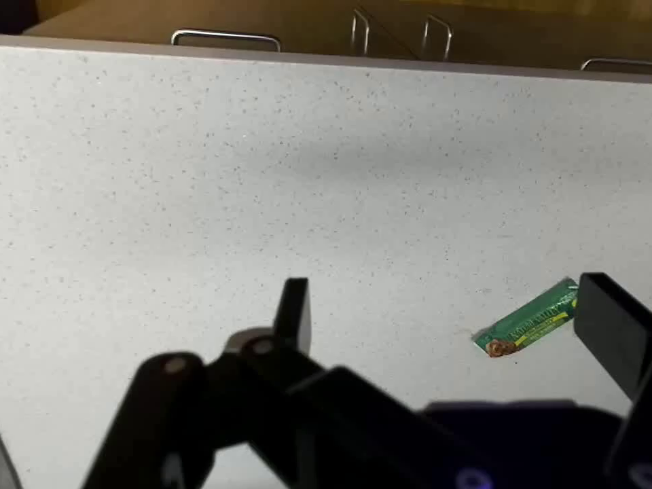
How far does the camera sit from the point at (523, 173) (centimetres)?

46.5

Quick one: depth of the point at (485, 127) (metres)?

0.434

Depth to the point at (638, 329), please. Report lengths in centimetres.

12.1

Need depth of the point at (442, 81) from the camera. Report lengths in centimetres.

40.8

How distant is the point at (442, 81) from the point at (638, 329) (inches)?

12.9

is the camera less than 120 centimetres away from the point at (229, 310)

yes

